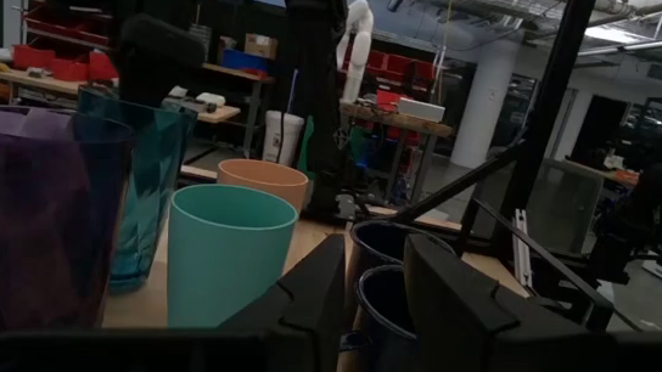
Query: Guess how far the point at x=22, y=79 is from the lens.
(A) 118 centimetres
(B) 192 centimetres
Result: B
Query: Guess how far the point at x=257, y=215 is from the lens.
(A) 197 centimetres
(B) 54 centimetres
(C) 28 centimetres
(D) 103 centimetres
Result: C
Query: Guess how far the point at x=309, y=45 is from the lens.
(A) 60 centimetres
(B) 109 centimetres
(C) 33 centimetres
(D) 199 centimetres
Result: A
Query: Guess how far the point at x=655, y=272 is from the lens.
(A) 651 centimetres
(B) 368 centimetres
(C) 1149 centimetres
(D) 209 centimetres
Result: B
